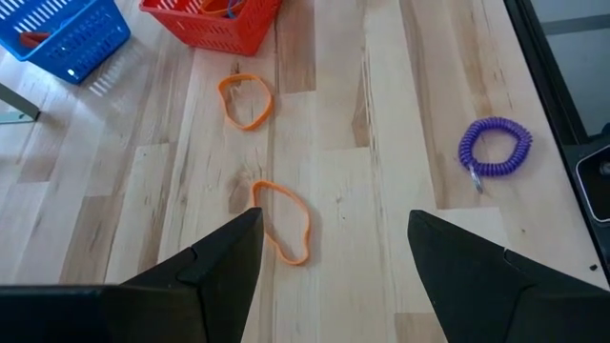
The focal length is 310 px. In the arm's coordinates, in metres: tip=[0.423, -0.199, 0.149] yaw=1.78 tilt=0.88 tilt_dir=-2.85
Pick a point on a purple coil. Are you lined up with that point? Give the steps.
Purple coil: at (494, 123)
Where the gripper would land if lowered vertically: (339, 290)
Offset right in the image ≈ 0.127 m
Offset up in the image ≈ 0.116 m
Image right, in the arm's axes = (cos(yaw), sin(yaw)) = (cos(1.78), sin(1.78)) = (-0.208, 0.978)
Image up, in the arm's axes = (-sin(yaw), cos(yaw)) = (-0.978, -0.208)
Move = offset right × image right + offset up × image up = 0.127 × (-0.208, 0.978) + 0.116 × (-0.978, -0.208) = (-0.140, 0.100) m
Goal = tip + move = (0.423, -0.199) + (-0.140, 0.100) = (0.283, -0.099) m
Length of the move = √((-0.140)² + 0.100²) = 0.172 m
Lined up (within 0.02 m)? 0.172 ≥ 0.02, so no
